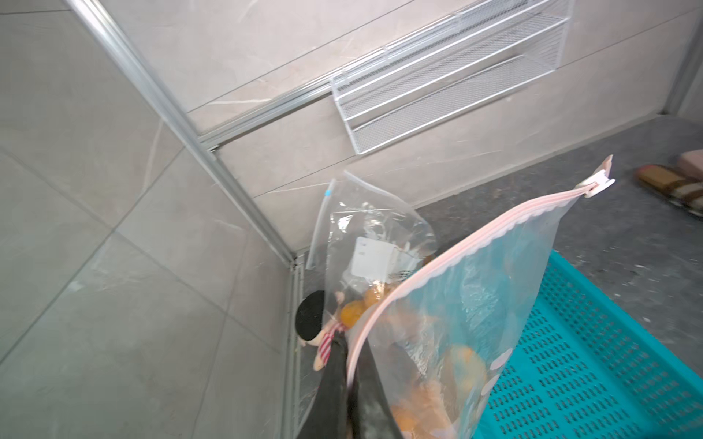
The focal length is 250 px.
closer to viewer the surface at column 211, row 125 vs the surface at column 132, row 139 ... The surface at column 132, row 139.
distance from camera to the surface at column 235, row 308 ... 548 mm.
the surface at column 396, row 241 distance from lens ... 505 mm.
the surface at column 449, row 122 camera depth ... 647 mm.
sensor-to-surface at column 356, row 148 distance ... 529 mm.
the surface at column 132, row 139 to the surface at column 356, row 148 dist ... 416 mm.
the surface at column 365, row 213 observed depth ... 530 mm.
